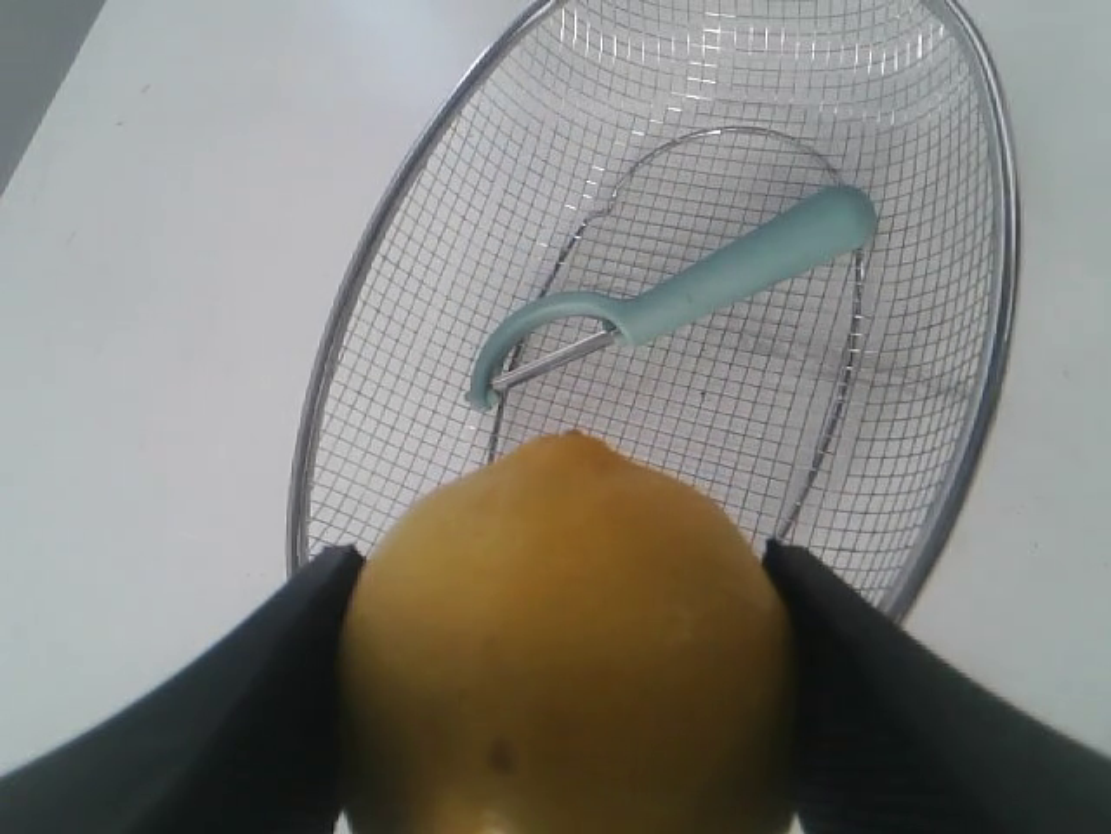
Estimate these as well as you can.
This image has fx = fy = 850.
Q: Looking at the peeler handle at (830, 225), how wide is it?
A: 2.0 centimetres
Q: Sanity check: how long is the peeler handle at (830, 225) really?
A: 10.1 centimetres
